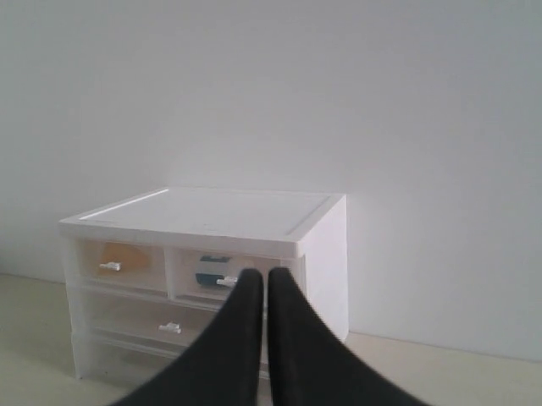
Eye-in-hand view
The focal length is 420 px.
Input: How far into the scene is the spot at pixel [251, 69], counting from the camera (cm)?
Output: Approx. 66.2 cm.
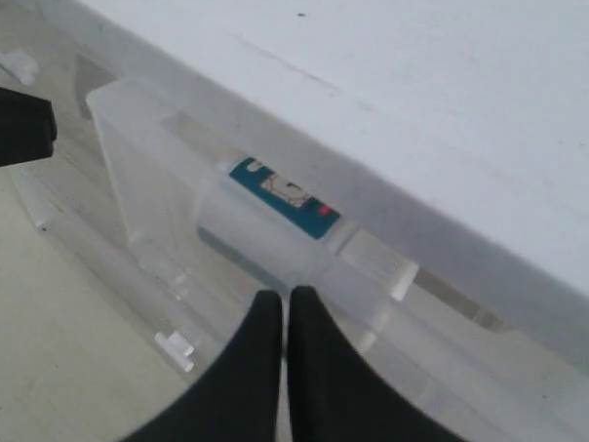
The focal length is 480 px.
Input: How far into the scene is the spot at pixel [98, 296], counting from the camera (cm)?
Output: Approx. 33.4 cm.
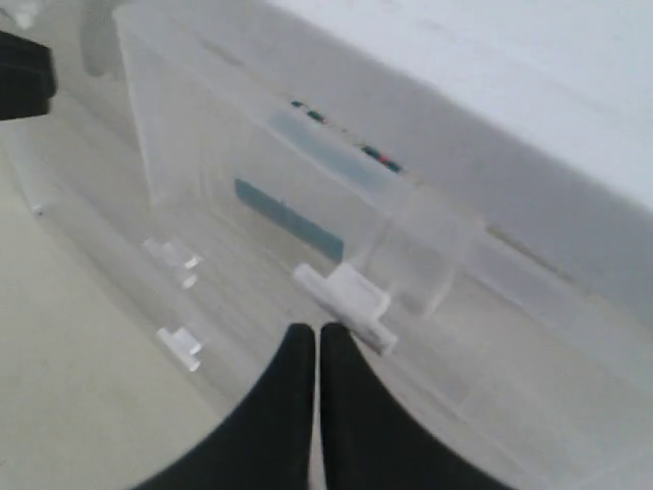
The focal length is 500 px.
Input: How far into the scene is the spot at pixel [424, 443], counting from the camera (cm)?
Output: Approx. 7.0 cm.
